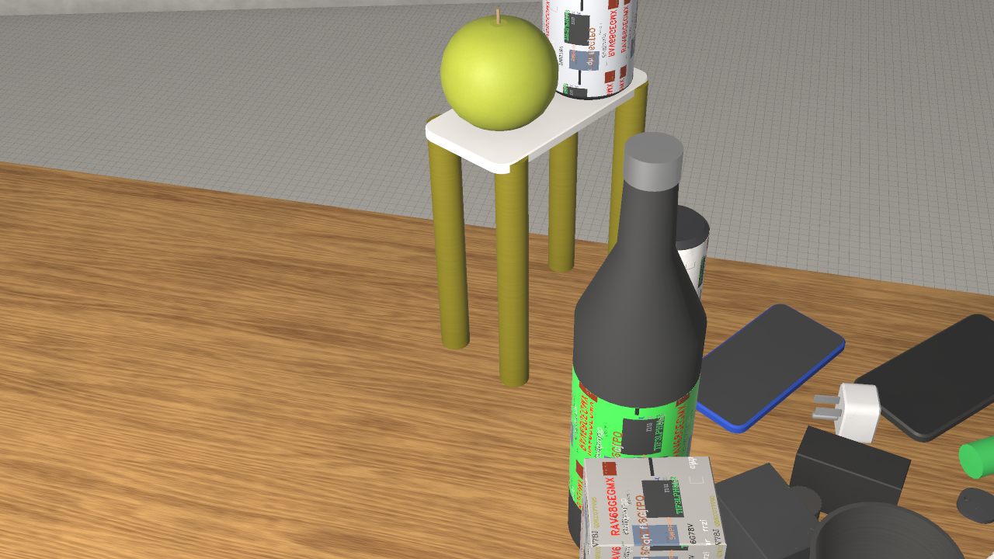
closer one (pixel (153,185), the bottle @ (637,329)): The bottle @ (637,329).
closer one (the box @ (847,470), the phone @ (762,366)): The box.
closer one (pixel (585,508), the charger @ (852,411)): Pixel (585,508).
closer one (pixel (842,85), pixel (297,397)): Pixel (297,397).
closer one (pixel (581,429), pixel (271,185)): Pixel (581,429).
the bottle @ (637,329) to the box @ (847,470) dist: 0.218 metres.
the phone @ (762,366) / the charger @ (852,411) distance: 0.091 metres.
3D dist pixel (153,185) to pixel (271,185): 1.434 metres.
